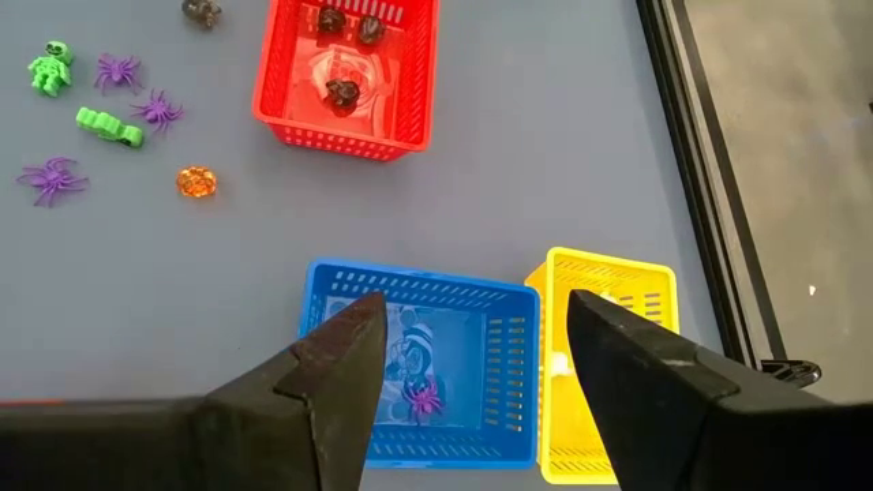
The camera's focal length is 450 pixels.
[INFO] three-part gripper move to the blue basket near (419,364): 2.1 cm to the left, 13.8 cm down and 17.2 cm forward
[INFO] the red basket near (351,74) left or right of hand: left
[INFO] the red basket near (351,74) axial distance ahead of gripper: 28.3 cm
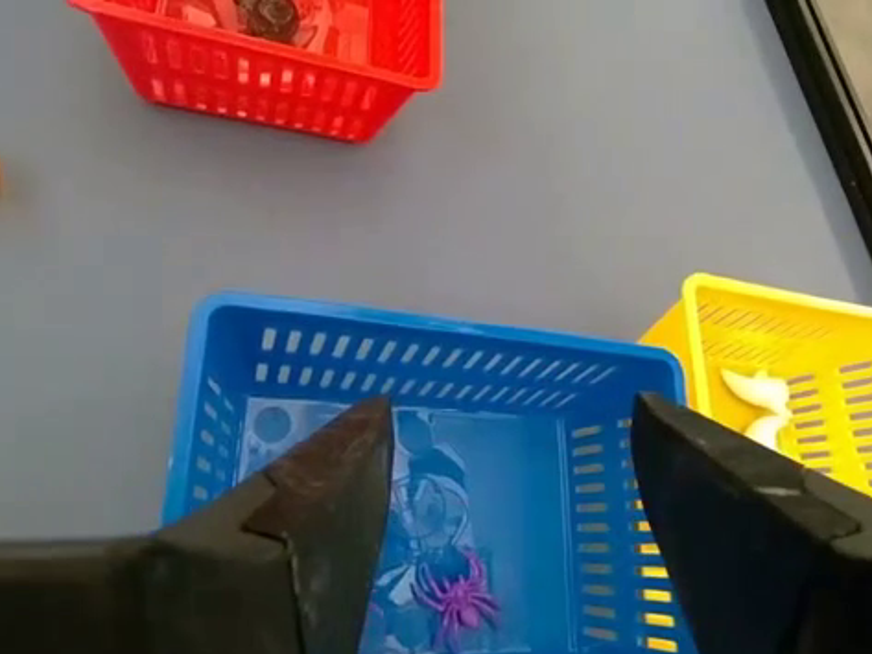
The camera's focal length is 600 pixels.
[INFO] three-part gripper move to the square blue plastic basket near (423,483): 2.2 cm to the left, 7.1 cm down and 8.4 cm forward
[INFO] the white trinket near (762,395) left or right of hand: right
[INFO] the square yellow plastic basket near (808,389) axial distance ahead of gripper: 15.4 cm
